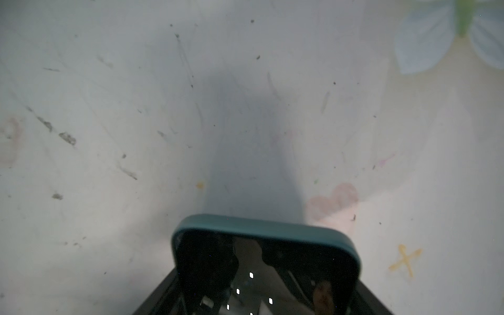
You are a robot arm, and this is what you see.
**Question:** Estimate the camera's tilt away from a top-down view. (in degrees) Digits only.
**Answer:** 7

